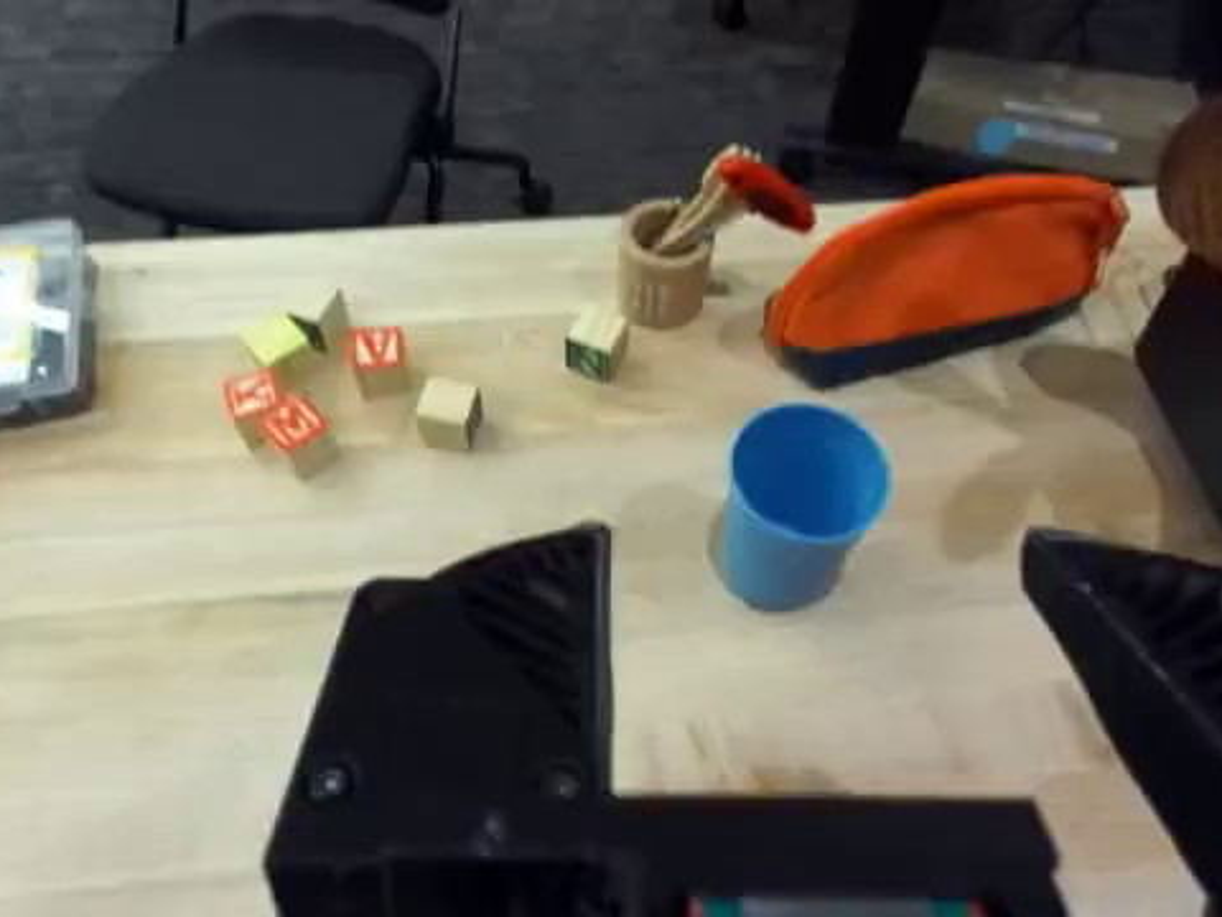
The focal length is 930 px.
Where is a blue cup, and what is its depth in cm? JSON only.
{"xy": [798, 505], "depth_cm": 50.8}
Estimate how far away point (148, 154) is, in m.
1.271
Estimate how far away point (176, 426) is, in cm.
55.7
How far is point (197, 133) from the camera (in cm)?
129.6
